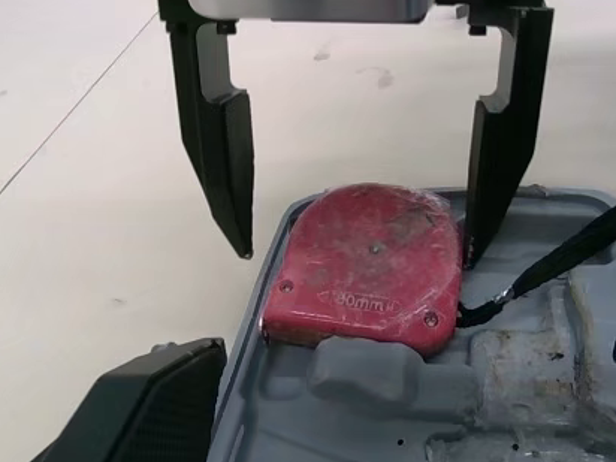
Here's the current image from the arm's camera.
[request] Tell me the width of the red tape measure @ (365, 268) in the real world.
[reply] ~5.8 centimetres
